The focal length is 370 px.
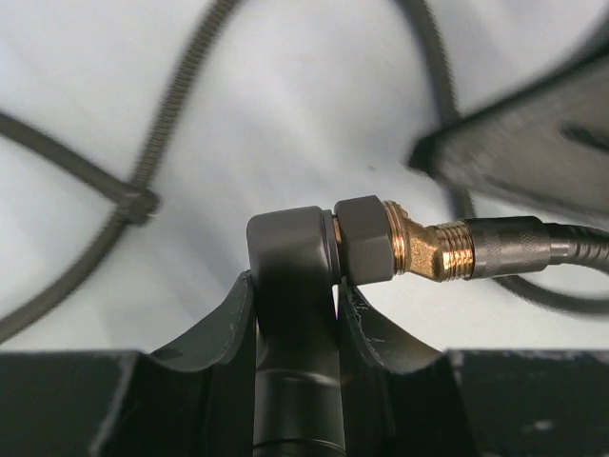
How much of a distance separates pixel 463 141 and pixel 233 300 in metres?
0.084

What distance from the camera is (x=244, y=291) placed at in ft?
0.389

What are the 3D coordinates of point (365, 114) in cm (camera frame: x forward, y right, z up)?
(25.7, 4.0, 8.1)

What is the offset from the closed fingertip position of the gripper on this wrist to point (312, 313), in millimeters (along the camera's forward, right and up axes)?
(-31, 3, -8)

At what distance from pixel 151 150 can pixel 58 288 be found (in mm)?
105

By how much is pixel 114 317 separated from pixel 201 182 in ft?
0.355

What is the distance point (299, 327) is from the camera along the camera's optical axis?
119mm

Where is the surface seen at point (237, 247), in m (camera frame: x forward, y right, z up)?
(0.254, -0.048, -0.011)

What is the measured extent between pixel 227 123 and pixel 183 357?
20.5 centimetres

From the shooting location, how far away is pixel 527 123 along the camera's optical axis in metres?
0.108

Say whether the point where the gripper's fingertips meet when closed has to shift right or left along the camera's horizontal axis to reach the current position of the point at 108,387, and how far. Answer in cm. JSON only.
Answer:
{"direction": "left", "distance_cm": 1.6}

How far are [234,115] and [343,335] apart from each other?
0.195 meters

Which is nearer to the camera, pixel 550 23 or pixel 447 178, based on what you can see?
pixel 447 178

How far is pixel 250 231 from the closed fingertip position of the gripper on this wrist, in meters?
0.041

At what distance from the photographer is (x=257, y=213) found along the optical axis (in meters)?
0.254

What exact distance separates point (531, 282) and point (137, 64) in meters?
0.316

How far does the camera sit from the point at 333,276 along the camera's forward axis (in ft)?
0.385

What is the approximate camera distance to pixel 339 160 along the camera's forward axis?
257 mm

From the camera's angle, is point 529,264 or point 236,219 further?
point 236,219

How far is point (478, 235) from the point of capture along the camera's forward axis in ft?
0.395

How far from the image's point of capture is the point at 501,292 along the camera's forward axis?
0.275 meters

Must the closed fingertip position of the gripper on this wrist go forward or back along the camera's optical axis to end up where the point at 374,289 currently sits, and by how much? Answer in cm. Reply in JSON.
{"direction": "forward", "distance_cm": 11.6}

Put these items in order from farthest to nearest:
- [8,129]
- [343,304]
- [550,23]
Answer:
[550,23] → [8,129] → [343,304]

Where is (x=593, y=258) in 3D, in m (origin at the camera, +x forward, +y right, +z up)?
(0.129, 0.100, -0.009)

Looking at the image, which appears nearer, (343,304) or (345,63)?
(343,304)

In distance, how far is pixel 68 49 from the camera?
0.773 feet

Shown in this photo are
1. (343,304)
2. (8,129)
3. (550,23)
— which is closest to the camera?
(343,304)
